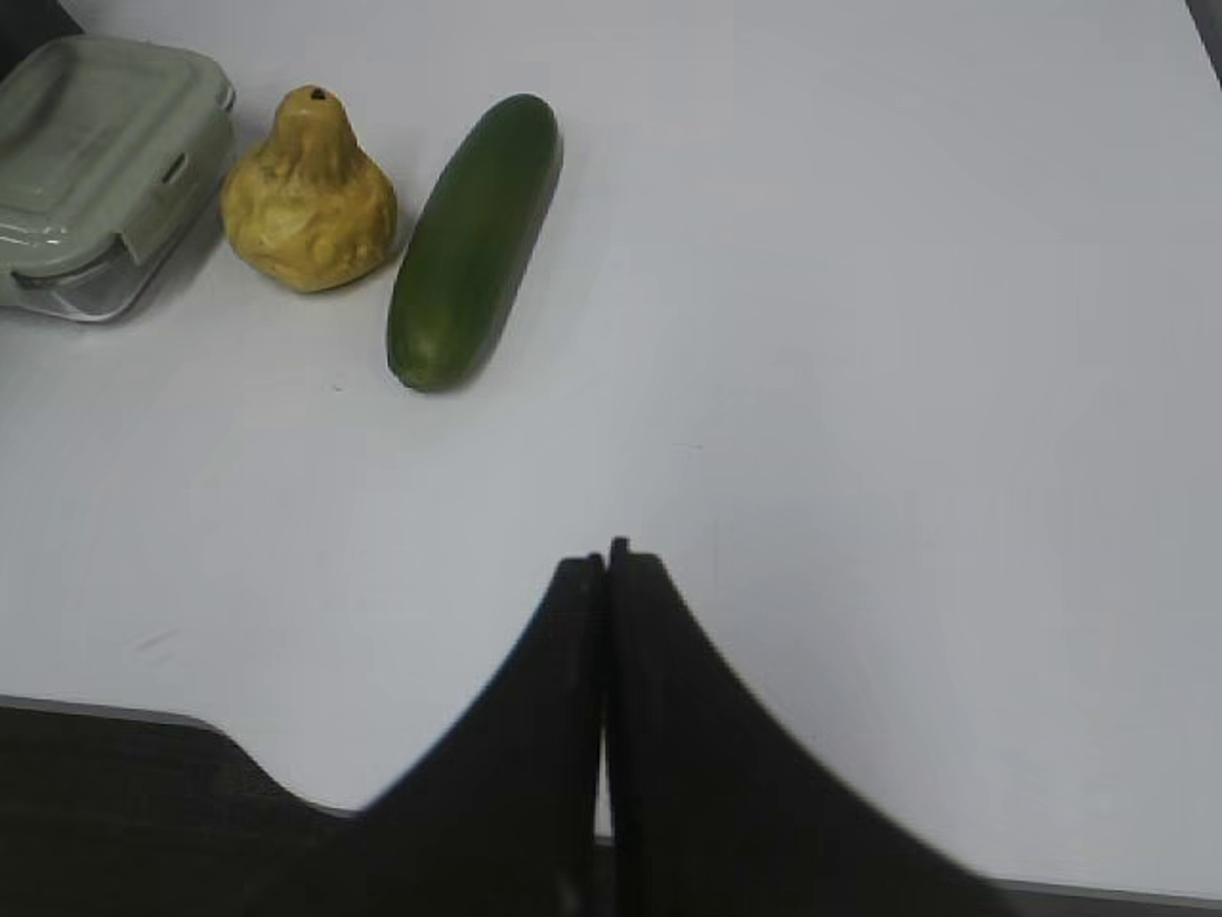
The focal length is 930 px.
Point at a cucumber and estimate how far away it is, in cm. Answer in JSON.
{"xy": [476, 237], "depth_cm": 41.1}
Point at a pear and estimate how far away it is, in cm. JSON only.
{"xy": [310, 191], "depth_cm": 39.8}
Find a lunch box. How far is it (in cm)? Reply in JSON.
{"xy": [100, 161], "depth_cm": 40.2}
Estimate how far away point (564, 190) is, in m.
0.482
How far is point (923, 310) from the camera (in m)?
0.437
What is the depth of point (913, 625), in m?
0.352
